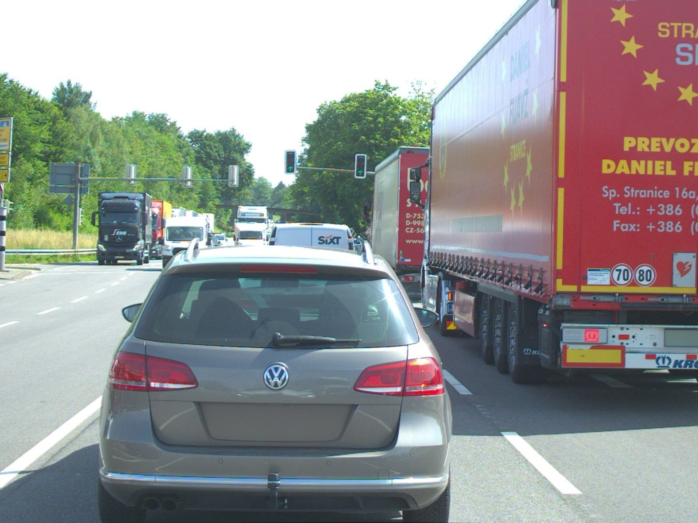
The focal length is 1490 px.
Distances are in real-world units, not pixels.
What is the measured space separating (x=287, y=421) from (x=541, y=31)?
8.95 meters

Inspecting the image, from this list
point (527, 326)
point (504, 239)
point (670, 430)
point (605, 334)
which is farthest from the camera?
point (504, 239)

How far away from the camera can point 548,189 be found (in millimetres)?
13975

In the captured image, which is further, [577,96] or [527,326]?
[527,326]

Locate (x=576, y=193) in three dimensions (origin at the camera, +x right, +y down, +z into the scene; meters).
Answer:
(1.96, -0.58, 12.90)

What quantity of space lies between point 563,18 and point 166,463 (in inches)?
314

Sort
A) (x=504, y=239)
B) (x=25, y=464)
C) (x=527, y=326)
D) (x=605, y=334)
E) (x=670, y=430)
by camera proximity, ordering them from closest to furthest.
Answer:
(x=25, y=464)
(x=670, y=430)
(x=605, y=334)
(x=527, y=326)
(x=504, y=239)

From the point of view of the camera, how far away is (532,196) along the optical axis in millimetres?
15206

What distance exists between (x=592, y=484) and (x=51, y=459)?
3609 mm

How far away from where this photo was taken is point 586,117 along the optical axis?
12.7 m

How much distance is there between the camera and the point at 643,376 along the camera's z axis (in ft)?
46.5

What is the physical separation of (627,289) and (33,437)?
5238mm

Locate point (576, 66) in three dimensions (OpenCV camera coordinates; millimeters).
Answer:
(1961, -1671, 12904)

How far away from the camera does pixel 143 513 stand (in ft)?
23.3

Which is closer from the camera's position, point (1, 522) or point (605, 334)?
point (1, 522)

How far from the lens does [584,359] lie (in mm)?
13073

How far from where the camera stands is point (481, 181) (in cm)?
2030

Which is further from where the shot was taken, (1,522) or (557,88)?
(557,88)

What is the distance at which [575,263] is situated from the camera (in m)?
12.9

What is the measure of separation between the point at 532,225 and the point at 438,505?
871cm

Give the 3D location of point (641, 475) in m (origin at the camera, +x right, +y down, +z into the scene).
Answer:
(1.93, 1.40, 9.87)

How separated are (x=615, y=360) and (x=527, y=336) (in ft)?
10.5

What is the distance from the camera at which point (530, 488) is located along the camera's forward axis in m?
9.30
